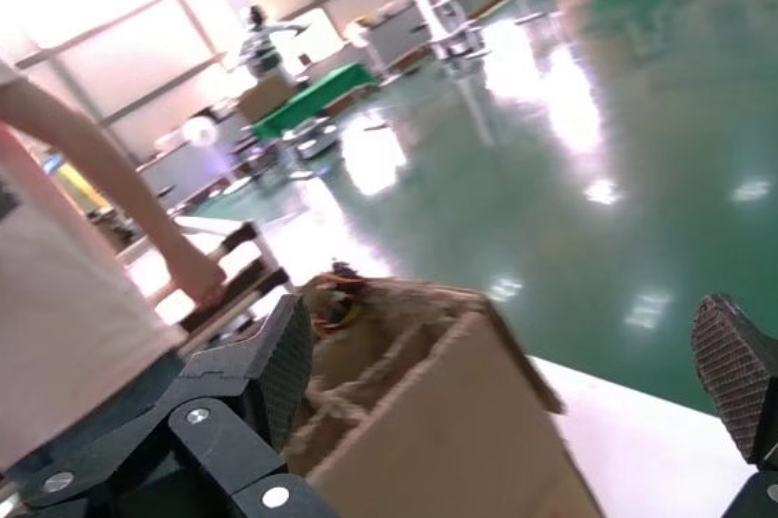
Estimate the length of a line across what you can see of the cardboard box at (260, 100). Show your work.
Real size ≈ 54.5 cm
Opposite edges: (242, 114), (288, 80)
Apparent size = √((288 - 242)² + (114 - 80)²) = 57 px
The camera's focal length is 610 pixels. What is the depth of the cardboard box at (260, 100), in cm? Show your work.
Depth = focal length · real size / apparent size = 610 · 54.5 / 57 = 583.2 cm
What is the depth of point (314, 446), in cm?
40.5
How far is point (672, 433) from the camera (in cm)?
55.0
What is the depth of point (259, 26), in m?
5.979
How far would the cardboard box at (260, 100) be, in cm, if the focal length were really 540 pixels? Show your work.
Depth = focal length · real size / apparent size = 540 · 54.5 / 57 = 516.3 cm
